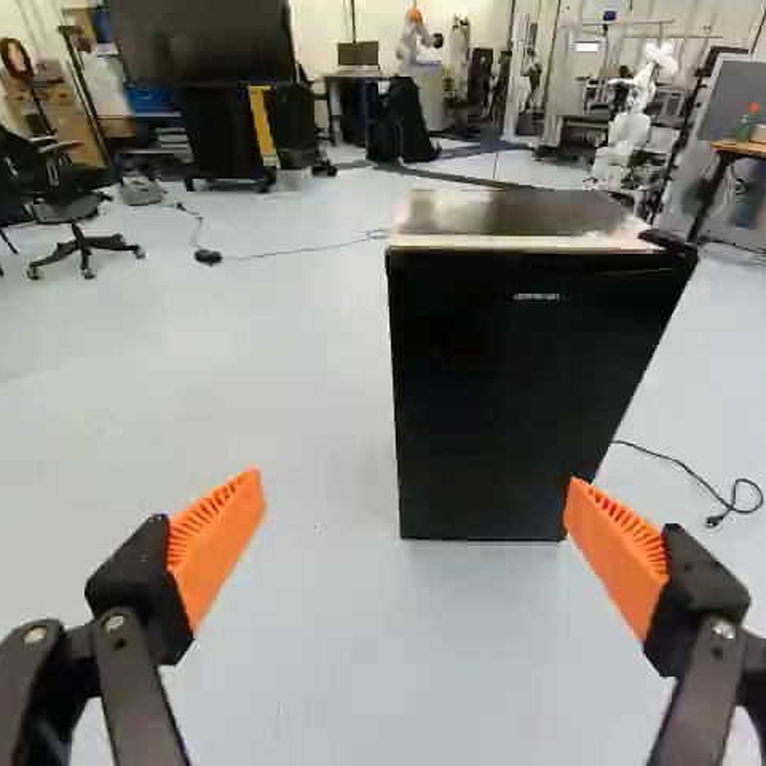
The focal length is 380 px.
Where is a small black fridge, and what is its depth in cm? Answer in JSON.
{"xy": [533, 296], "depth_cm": 58.8}
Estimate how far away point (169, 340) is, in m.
1.803
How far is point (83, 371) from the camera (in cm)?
161.2
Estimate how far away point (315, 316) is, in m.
1.995
